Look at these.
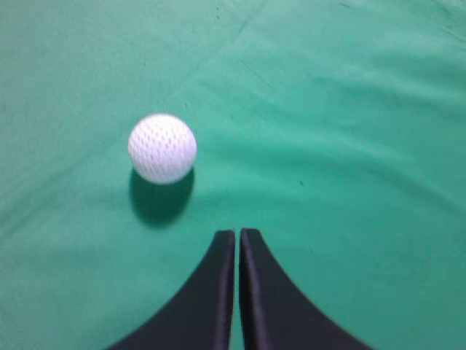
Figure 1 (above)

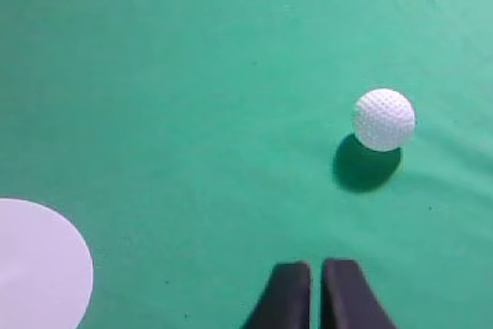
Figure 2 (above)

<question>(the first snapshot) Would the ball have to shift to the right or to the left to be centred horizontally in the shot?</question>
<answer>right</answer>
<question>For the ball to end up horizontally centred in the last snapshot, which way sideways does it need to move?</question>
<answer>left</answer>
